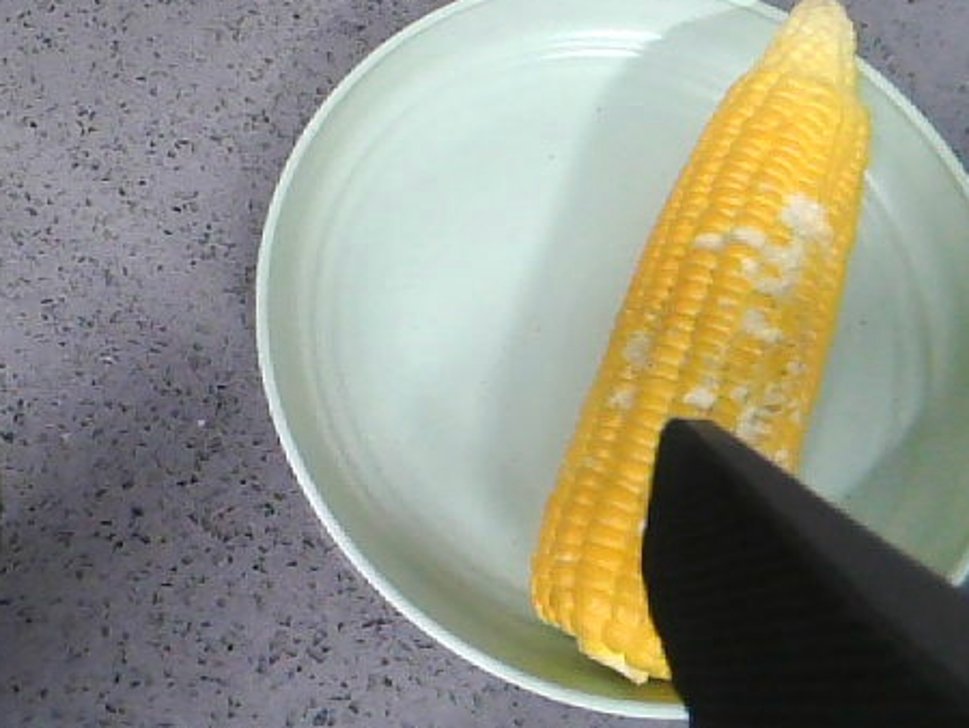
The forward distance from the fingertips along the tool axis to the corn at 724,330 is 4.1in.
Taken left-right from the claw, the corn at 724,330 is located 3.4in to the right.
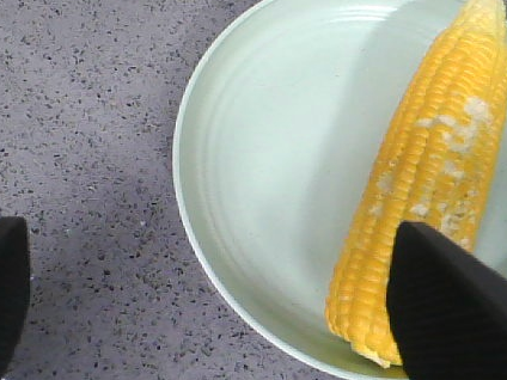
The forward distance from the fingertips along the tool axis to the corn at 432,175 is 4.0in.
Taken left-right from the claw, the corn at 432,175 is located 3.4in to the right.
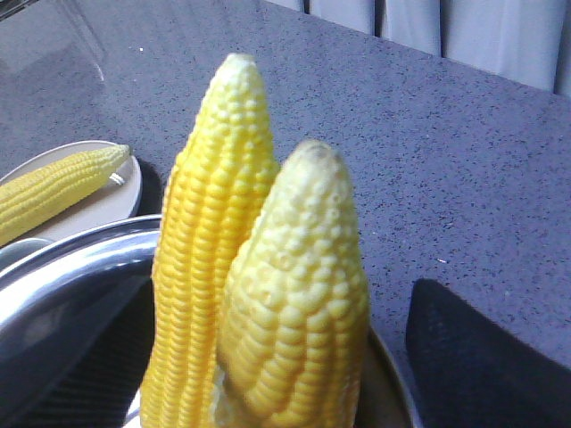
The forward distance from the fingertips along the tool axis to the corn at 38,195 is 11.0in.
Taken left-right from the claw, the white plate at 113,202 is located 6.2in to the left.
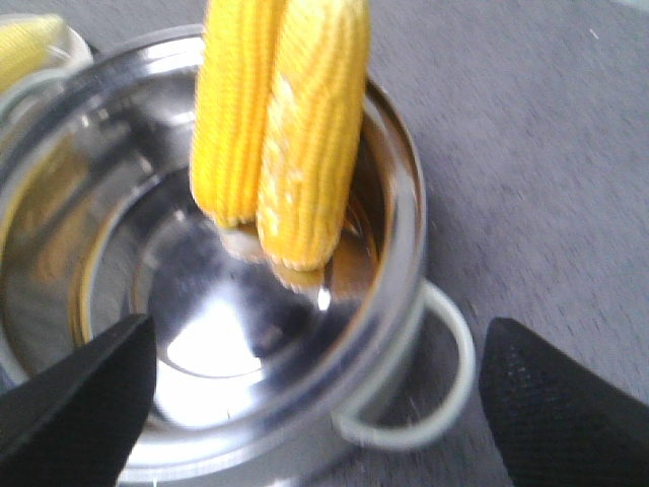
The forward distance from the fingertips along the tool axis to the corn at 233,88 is 6.7in.
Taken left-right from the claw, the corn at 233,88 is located 1.8in to the left.
